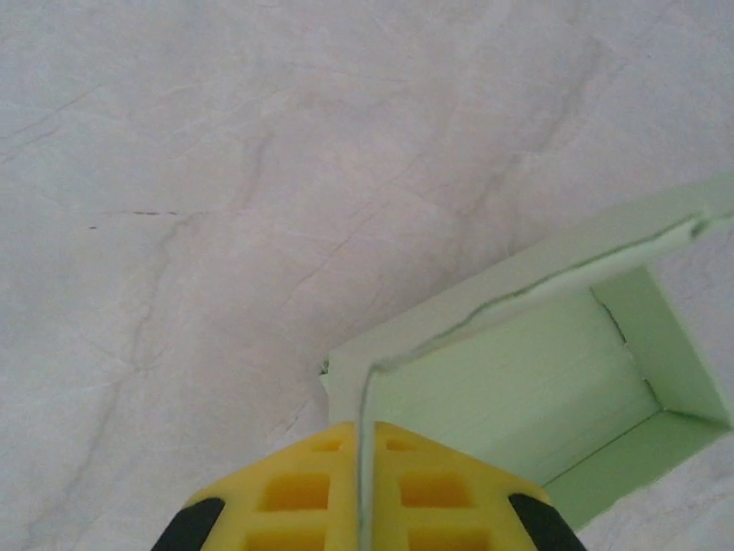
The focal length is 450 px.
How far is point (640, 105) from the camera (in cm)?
28.2
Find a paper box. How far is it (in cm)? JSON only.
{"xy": [554, 367], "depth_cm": 23.3}
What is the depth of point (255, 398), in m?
0.204
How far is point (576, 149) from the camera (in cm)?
26.5
